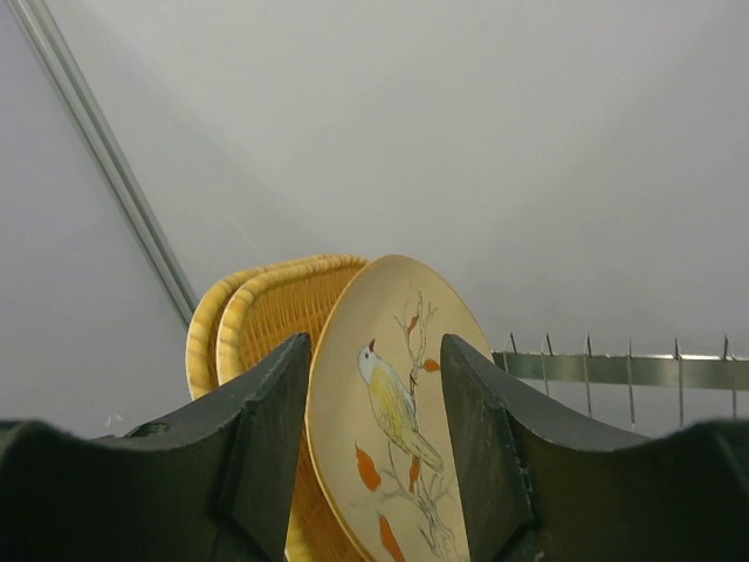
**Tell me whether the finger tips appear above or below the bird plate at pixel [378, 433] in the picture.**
In the picture, the finger tips are above the bird plate at pixel [378, 433].

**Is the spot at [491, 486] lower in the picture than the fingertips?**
Yes.

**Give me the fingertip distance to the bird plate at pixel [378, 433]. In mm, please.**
The straight-line distance between the gripper tips and the bird plate is 136 mm.

